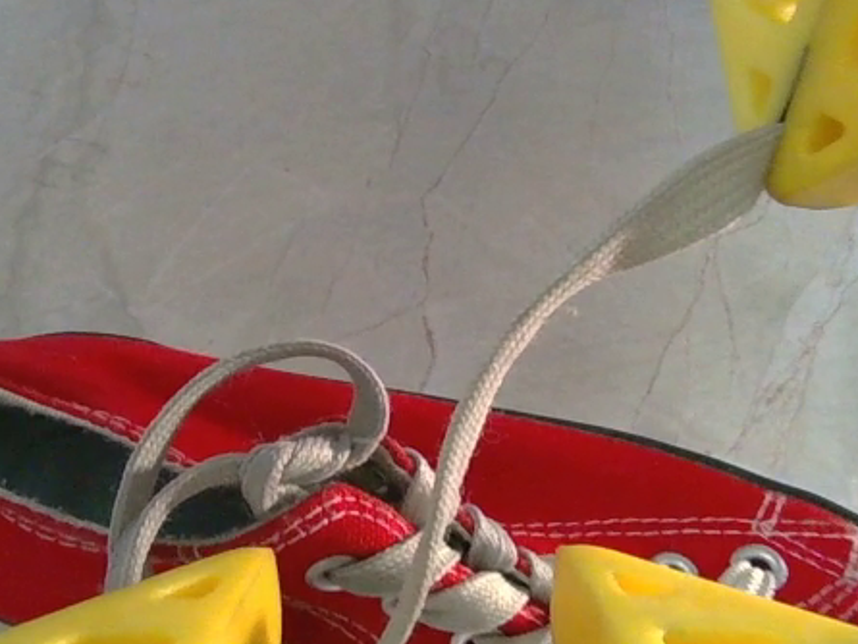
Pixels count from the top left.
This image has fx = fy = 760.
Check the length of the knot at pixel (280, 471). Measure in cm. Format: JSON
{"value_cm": 1.9}
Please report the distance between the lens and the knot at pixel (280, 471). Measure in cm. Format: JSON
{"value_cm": 11.5}
